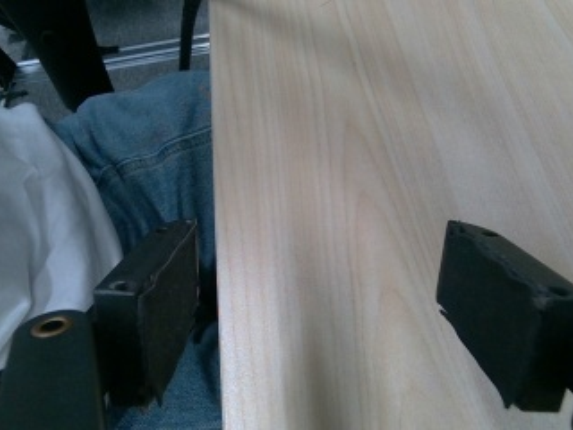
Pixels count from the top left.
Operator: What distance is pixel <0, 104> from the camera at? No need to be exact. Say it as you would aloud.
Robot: One thousand forty-six millimetres.
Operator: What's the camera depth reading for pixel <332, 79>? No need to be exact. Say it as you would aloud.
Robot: Two hundred two millimetres.
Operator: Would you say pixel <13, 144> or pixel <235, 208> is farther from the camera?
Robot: Pixel <13, 144>.
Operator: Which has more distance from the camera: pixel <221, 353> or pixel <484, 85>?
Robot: Pixel <484, 85>.
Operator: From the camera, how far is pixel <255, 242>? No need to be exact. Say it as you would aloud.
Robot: One hundred sixty-six millimetres.
